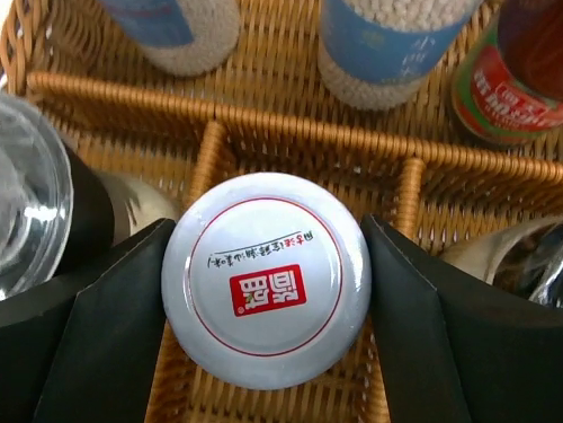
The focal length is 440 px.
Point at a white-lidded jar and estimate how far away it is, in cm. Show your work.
Position in the image: (267, 284)
Edge pixels: (265, 173), (265, 388)
Size in the image = 388 - 173 = 215 px
Actual size ≈ 5.6 cm
Distance from the camera = focal length · actual size / size in the image = 440 · 5.6 / 215 = 11.5 cm
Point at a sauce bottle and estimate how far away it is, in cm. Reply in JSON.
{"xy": [557, 52], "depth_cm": 13.1}
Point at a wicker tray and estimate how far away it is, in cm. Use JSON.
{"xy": [260, 114], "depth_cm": 18.2}
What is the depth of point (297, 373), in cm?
11.4
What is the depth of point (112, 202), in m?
0.137
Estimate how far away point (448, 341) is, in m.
0.071
